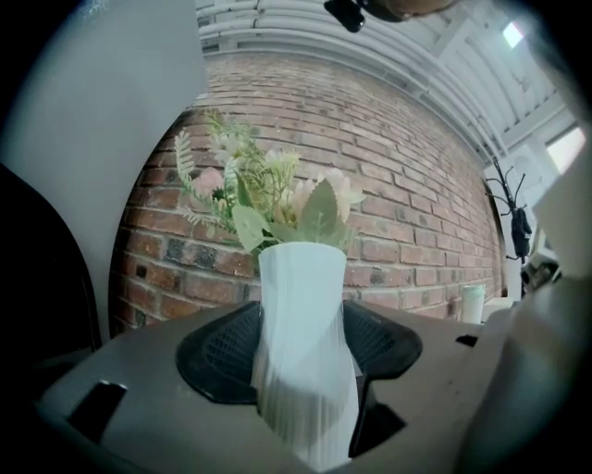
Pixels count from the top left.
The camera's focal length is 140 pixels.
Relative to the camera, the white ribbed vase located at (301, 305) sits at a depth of 3.0 in.
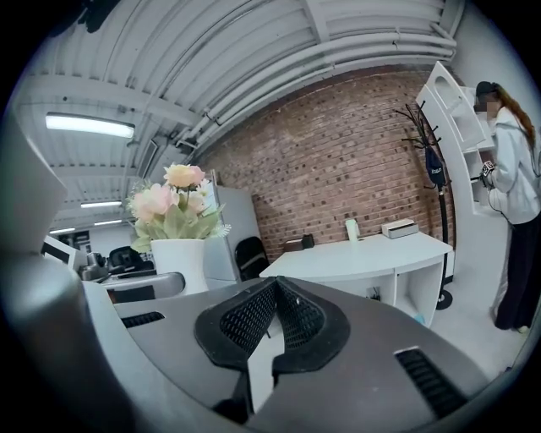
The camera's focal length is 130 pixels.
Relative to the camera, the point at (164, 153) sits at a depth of 64.4 in.
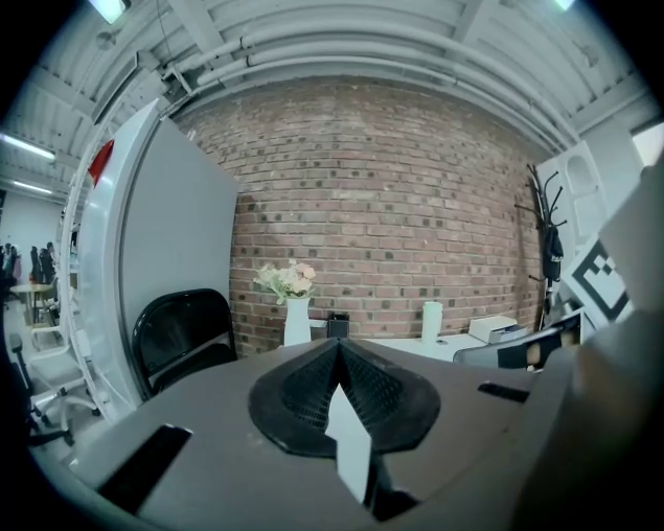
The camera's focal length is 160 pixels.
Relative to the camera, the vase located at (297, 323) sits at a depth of 19.3 in.
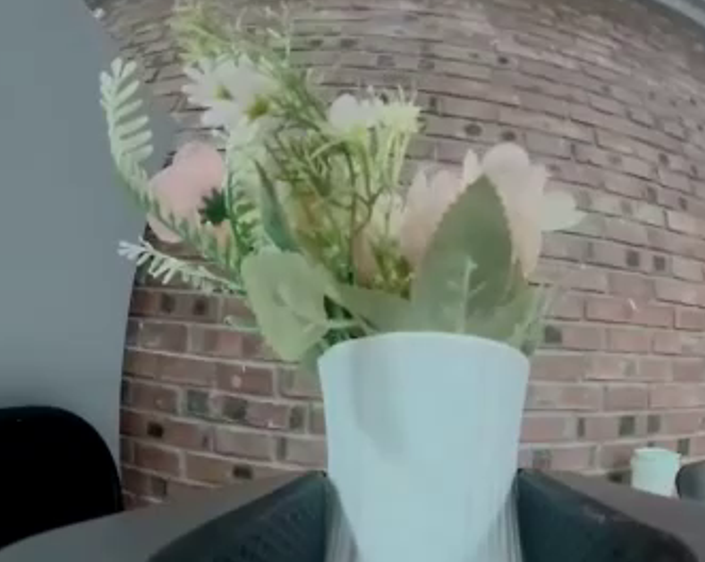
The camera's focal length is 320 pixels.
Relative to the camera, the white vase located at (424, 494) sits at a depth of 2.5 in.
